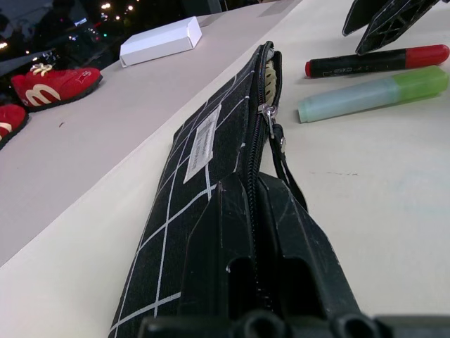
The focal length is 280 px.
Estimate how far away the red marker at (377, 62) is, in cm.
26.5
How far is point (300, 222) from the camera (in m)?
0.068
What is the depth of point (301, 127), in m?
0.246
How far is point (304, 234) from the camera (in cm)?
6.5
